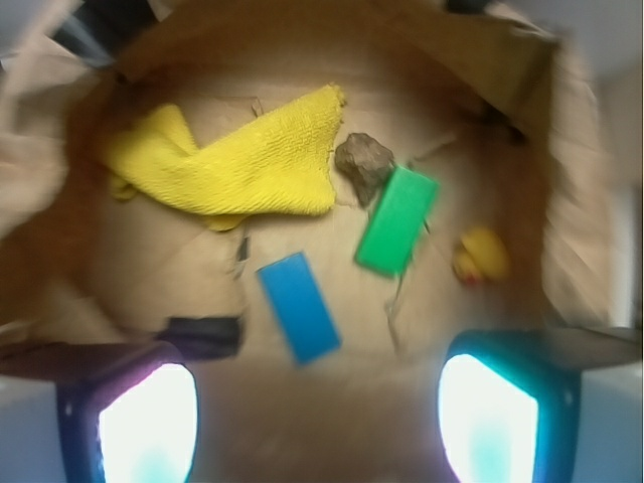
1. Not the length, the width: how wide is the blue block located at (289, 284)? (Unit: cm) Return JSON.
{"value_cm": 2.9}
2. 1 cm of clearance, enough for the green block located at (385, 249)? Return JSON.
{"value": false}
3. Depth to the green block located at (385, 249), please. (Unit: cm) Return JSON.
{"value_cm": 19.5}
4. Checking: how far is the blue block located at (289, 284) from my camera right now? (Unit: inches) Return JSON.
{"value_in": 7.6}
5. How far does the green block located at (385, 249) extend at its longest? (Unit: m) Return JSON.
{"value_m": 0.061}
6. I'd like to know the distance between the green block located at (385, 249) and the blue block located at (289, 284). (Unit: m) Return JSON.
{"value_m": 0.060}
